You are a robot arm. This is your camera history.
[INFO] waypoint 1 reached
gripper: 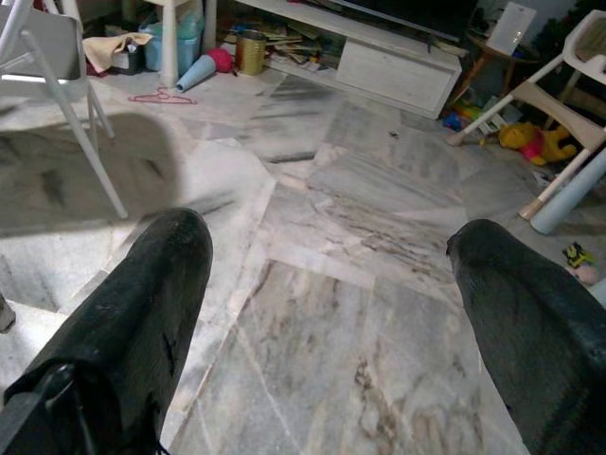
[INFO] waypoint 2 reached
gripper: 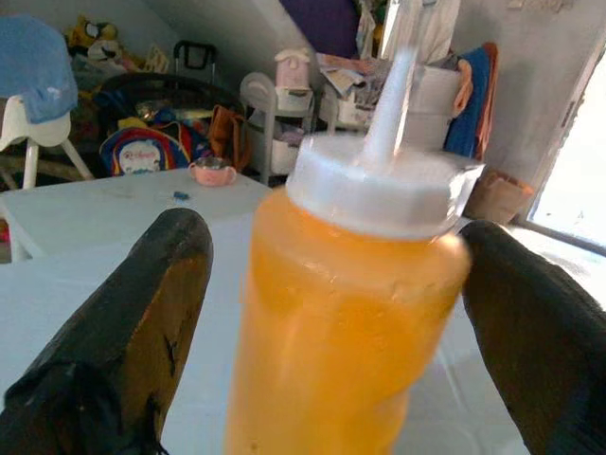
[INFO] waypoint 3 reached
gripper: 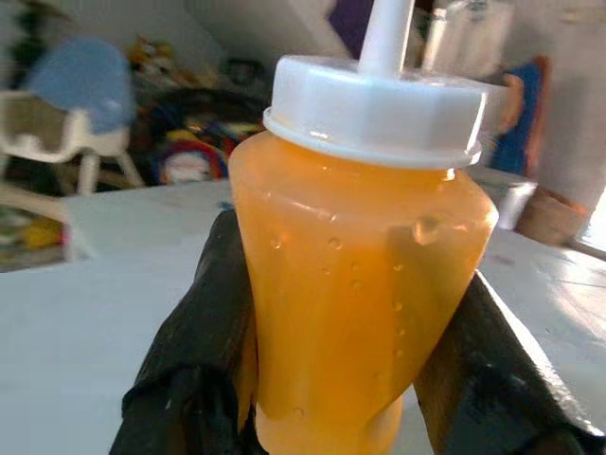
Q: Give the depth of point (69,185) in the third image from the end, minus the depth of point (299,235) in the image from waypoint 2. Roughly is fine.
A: 100 centimeters
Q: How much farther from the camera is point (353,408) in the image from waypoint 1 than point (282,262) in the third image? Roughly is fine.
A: 75 centimeters
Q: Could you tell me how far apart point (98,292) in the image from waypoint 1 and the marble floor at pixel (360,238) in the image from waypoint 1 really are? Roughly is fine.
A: 114 centimeters
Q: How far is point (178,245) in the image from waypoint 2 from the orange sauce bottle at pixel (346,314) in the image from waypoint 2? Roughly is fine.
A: 4 centimeters
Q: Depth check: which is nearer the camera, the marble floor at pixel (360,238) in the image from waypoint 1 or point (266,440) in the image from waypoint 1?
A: point (266,440) in the image from waypoint 1
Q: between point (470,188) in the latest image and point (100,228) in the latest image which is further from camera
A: point (100,228) in the latest image
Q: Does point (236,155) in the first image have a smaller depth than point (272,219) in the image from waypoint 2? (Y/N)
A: N
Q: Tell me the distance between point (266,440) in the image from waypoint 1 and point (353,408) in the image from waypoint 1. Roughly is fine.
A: 19 centimeters
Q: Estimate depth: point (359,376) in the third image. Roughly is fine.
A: 7 centimeters
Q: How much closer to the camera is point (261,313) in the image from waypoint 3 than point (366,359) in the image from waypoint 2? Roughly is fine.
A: 2 centimeters
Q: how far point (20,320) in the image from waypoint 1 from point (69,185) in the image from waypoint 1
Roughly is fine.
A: 43 centimeters
